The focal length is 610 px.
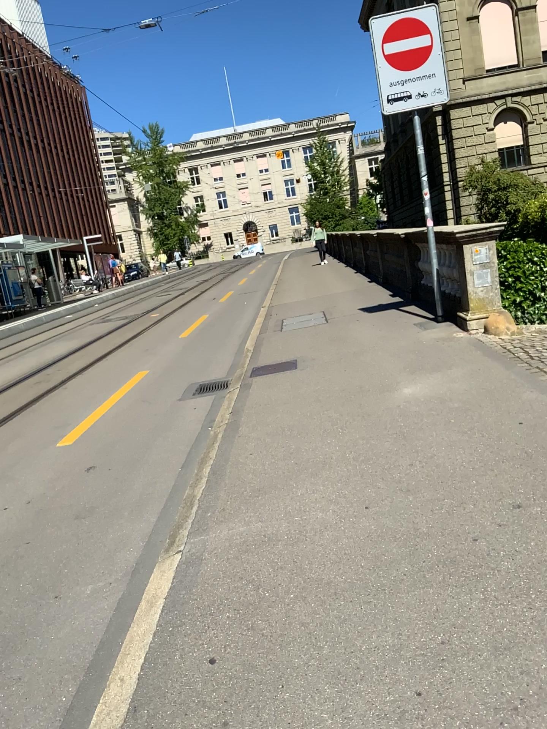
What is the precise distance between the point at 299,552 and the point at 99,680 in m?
0.95

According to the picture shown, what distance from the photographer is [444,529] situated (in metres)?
2.66

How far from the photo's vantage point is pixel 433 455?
3.44 metres

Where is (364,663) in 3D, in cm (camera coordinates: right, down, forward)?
(29, 97, 198)

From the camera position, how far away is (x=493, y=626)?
2.02 meters

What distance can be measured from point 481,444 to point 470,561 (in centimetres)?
120

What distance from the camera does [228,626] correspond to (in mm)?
2314

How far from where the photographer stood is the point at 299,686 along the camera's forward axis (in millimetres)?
1938

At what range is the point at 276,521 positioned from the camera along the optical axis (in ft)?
10.1

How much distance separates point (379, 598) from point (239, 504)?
1187 millimetres

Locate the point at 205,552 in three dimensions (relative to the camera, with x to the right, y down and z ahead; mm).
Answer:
(-330, 905, 2906)

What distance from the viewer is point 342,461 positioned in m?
3.60

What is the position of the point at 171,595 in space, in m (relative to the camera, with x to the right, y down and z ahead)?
(-0.44, 0.99, 2.61)

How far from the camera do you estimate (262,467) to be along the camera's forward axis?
3.74 m

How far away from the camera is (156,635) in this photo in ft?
7.75
